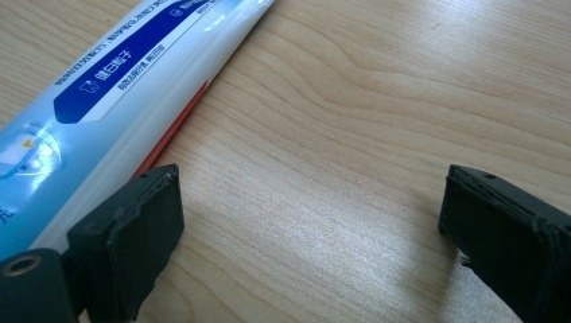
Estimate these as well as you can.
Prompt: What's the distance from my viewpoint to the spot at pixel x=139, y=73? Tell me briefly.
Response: The spot at pixel x=139, y=73 sits about 97 mm away.

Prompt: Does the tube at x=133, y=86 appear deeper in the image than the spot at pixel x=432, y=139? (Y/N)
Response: N

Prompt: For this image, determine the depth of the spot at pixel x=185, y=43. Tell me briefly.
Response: I'd say 109 mm.

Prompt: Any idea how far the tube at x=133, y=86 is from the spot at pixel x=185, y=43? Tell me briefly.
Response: Straight line: 27 mm.

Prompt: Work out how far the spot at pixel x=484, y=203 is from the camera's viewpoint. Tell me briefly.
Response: Somewhere near 70 mm.

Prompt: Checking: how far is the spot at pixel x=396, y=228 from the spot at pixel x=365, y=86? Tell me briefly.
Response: About 63 mm.

